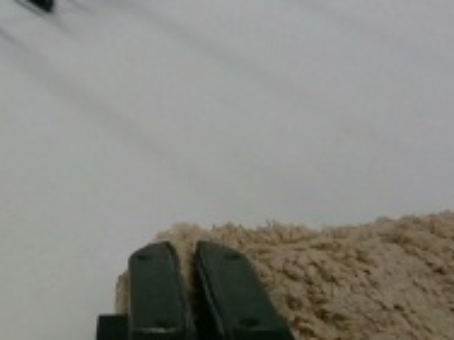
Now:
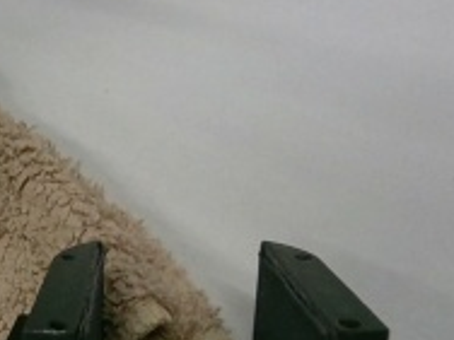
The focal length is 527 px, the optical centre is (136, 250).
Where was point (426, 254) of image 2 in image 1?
out of view
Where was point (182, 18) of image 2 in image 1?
[137, 136]
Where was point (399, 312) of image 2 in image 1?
out of view
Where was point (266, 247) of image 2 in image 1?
on the gripper
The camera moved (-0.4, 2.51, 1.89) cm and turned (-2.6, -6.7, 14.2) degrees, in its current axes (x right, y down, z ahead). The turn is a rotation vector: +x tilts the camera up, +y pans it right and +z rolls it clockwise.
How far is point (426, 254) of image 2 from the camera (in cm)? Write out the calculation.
Match in image 1: out of view, so can't triangulate
Depth by eye: about 11.6 cm
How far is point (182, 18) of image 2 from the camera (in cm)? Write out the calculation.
Match in image 1: (137, 136)
Lens distortion: small
Without the rotation = (137, 136) rotated by (2.6, 6.7, -14.2) degrees = (167, 106)
Disparity in y = 106 - 18 = 88 px
Pixels from centre = 106 - 250 = -144 px
Depth = (focal length * move down - pixels from centre * move ahead) / disparity = (527 * 2.51 - (-144) * 1.89) / 88 = (1322.77 - (-272.16)) / 88 = 1594.93 / 88 = 18.1 cm
